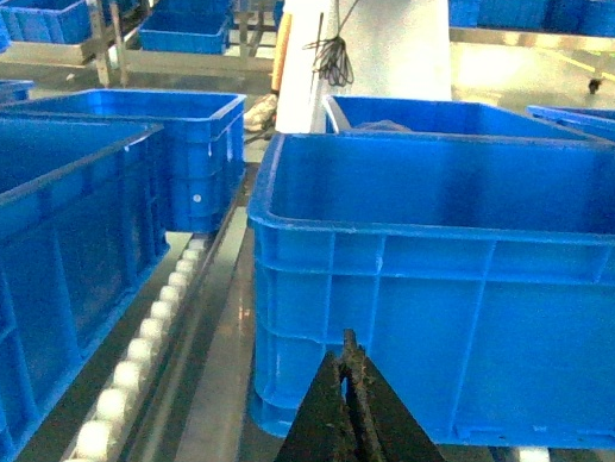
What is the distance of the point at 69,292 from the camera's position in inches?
14.59

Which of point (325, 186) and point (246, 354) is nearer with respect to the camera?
point (246, 354)

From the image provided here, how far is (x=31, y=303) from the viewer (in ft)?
1.042

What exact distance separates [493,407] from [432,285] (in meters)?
0.110

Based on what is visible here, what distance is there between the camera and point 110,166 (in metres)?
0.442

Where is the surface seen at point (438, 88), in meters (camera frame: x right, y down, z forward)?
(0.350, -0.380, 1.309)

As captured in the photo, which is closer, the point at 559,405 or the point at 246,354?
the point at 559,405

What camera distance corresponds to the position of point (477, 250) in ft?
0.885

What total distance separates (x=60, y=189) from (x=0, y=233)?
0.247ft

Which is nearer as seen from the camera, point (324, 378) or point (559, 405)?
point (324, 378)

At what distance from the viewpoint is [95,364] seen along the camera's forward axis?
44.7 centimetres

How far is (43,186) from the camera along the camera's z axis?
1.070ft

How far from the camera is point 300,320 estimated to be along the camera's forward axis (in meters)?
0.291

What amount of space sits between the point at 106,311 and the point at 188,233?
26.5 cm

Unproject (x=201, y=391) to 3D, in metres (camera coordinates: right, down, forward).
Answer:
(-0.078, 0.119, 0.348)

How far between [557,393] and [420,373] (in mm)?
97

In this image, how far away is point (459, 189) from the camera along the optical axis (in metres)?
0.611

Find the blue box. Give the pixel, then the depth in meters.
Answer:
(23,274), 0.308 meters
